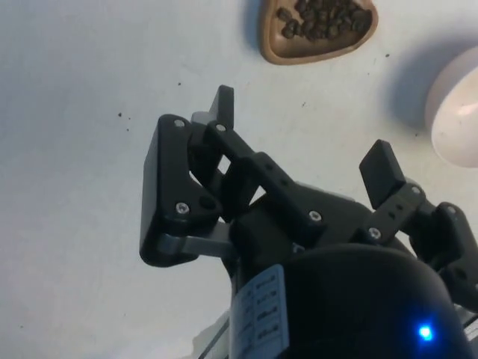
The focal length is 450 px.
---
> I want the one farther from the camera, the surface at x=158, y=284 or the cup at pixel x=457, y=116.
the surface at x=158, y=284
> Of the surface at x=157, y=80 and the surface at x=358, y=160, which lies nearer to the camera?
the surface at x=157, y=80
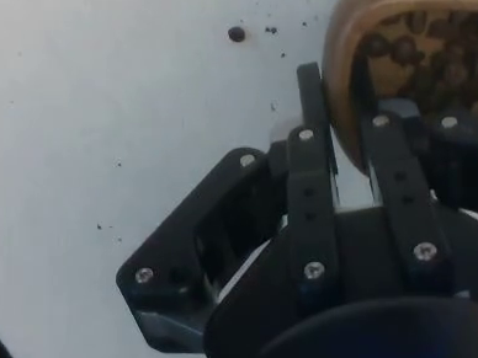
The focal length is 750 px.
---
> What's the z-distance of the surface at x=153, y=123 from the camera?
0.461 m
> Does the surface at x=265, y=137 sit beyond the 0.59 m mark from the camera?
no
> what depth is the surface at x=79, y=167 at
0.498 m
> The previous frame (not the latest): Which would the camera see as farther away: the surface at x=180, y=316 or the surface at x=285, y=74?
the surface at x=180, y=316
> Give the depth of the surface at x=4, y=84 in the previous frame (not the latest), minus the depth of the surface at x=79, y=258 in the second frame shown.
-0.169 m
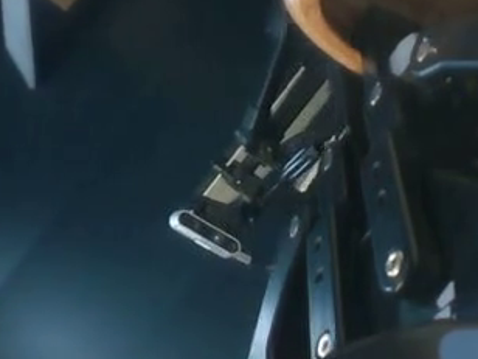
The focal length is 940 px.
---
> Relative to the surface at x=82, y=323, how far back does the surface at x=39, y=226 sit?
0.416 m
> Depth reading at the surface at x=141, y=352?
2.035 m
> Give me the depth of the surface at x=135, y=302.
2.147 m
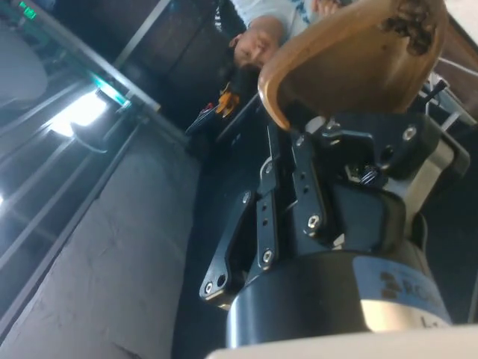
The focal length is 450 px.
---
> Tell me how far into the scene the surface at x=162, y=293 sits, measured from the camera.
2.591 m
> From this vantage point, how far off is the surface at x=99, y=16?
3.465 m
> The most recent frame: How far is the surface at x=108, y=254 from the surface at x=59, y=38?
1.691 m
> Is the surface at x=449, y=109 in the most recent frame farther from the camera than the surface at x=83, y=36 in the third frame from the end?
yes
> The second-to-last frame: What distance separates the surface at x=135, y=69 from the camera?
2.734 m
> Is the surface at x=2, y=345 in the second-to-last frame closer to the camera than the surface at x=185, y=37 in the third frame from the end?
no
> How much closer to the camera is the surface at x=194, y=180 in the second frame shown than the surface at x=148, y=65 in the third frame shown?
2.209 m
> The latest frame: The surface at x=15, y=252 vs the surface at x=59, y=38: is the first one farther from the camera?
no
